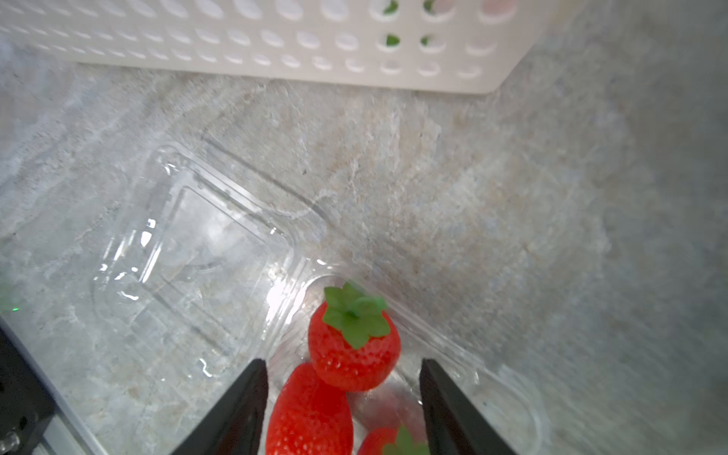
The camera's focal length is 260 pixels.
Lining up with the strawberry @ <309, 427> — what's the left/right and up/down move for the gripper? Round it.
left by 2 centimetres, down by 3 centimetres
Compute the lateral displacement of the container @ <208, 283> from the center of the fingertips. Round it.
left by 8 centimetres
How far must I translate sideways so my jaws align with the white perforated basket @ <441, 44>? Round it.
right by 3 centimetres
How far does the TCP still need to travel forward to reach the level of the white perforated basket @ <441, 44>? Round it.
4 centimetres
My camera shows the white perforated basket @ <441, 44>; should I move up or down in this frame to point straight at it?
up
How far in the gripper's pointing direction does the container @ <208, 283> lie beyond the fingertips? Round it.
6 centimetres
the depth at the strawberry @ <309, 427>? Round it.
11 centimetres
